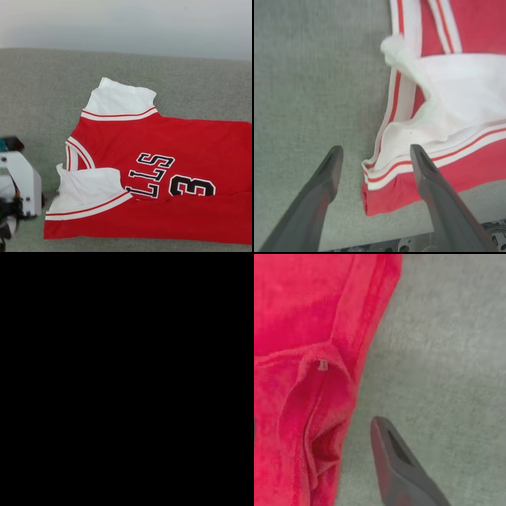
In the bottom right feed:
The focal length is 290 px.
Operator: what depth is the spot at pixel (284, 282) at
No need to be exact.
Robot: It's roughly 16 centimeters from the lens.
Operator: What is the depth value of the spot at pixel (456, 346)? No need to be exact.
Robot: I'd say 17 centimeters.
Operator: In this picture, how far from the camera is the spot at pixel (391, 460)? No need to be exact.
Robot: Around 9 centimeters.
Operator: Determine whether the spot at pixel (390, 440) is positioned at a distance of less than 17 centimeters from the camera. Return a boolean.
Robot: True
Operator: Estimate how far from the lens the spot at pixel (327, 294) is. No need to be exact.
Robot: Approximately 16 centimeters.
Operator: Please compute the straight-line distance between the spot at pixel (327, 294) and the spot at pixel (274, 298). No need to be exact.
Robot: They're about 3 centimeters apart.
